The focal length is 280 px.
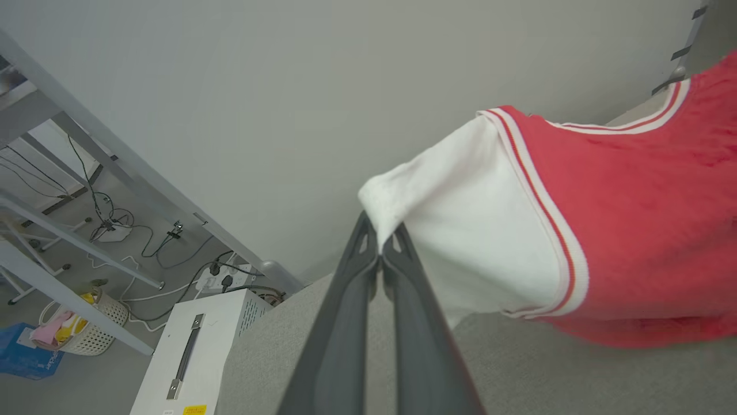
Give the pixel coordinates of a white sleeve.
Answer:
(460, 230)

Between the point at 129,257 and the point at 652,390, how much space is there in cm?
185.3

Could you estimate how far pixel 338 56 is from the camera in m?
0.44

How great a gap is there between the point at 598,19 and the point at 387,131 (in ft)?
1.52

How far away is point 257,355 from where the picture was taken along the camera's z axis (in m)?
0.42

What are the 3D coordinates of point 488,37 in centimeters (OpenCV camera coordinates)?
(21.1, -28.0, 48.4)

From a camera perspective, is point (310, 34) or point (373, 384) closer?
point (373, 384)

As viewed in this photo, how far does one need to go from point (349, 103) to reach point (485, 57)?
0.26 meters

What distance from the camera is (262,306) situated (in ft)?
2.65

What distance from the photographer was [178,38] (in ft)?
1.20

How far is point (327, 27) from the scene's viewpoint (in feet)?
1.34

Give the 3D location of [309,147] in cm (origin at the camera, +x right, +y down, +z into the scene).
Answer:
(-10.8, -9.4, 52.2)

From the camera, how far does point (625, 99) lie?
684 millimetres

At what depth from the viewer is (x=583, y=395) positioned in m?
0.26

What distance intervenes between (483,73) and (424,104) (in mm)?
125

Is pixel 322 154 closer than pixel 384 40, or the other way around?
pixel 384 40

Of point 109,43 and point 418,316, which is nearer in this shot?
point 418,316

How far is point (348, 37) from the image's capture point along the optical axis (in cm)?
42.3
